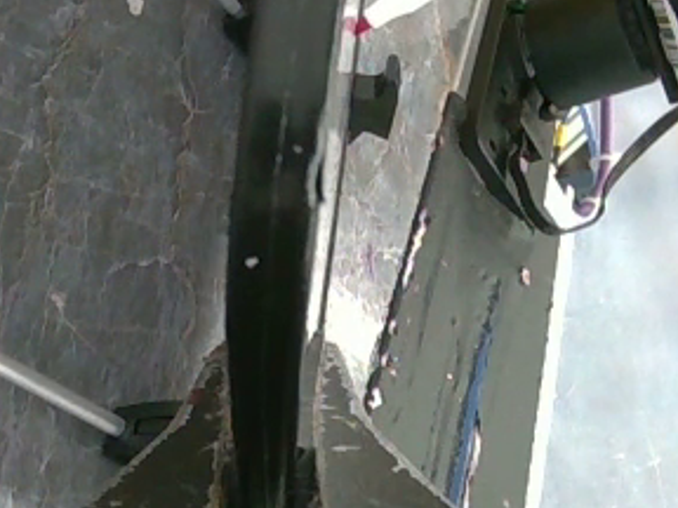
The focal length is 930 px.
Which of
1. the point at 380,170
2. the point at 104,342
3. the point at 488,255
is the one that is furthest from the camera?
the point at 488,255

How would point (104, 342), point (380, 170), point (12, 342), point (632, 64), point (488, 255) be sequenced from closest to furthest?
point (12, 342)
point (104, 342)
point (380, 170)
point (488, 255)
point (632, 64)

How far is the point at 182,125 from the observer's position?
28.2 centimetres

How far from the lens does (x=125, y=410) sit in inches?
9.47

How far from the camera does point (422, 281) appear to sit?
383 mm

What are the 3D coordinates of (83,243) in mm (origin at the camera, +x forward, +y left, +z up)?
(241, 68, 3)

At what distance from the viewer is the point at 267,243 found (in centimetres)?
8.7

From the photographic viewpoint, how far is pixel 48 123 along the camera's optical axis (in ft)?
0.784

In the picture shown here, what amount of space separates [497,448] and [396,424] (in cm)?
7.5

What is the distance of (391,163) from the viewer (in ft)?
1.259

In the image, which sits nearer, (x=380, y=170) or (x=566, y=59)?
(x=380, y=170)

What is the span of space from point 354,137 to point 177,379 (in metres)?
0.135

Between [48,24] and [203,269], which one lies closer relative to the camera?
[48,24]

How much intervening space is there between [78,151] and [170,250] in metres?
0.040

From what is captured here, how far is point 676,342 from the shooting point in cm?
64.9

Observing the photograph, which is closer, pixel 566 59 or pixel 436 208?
pixel 436 208

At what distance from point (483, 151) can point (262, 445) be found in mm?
355

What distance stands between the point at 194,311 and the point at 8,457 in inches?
2.99

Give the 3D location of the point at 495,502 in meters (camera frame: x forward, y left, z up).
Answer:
(0.387, -0.064, -0.103)

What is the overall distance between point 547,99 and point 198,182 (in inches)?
10.59

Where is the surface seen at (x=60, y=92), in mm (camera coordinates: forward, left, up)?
(244, 75, 43)

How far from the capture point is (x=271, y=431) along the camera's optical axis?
96mm

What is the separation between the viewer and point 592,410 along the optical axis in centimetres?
49.8
